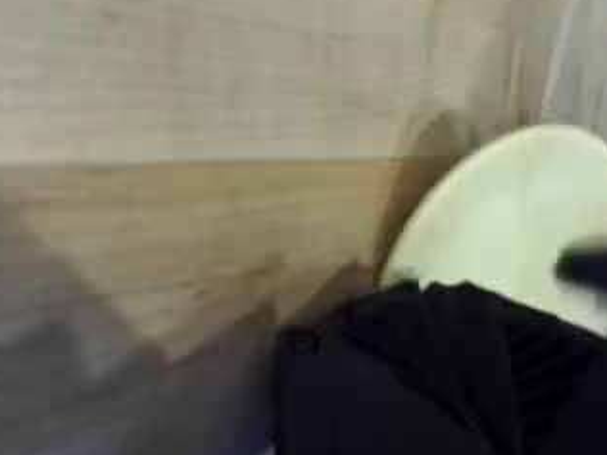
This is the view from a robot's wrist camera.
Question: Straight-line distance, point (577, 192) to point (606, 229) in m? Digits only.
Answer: 0.022

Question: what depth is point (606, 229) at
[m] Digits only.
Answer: 0.232

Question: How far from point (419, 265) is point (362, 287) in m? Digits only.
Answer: 0.020

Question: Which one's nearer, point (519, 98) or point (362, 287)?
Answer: point (362, 287)

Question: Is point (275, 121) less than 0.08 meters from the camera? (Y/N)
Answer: N

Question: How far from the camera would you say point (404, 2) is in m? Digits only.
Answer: 0.191

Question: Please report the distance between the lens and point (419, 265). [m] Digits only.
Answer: 0.199

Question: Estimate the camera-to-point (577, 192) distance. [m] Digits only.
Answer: 0.218

